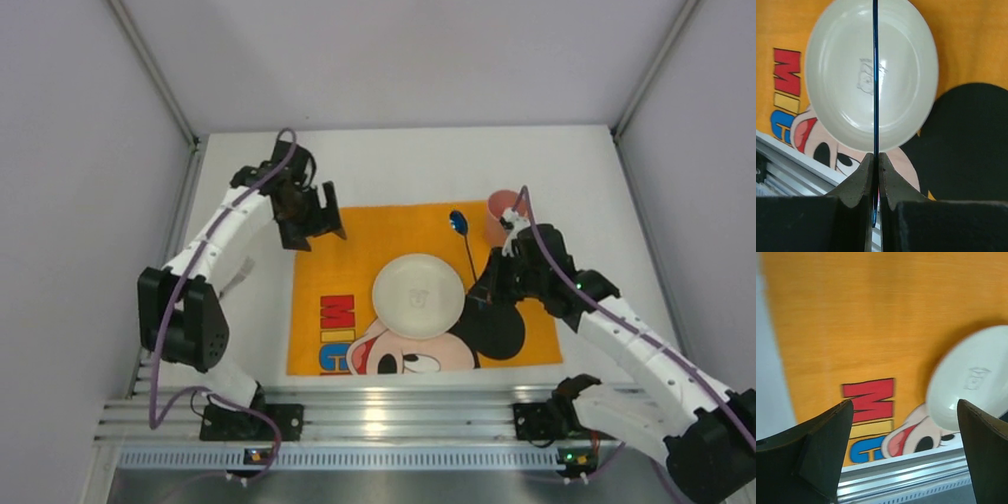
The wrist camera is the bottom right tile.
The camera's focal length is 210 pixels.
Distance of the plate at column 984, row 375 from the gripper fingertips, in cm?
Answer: 23.9 cm
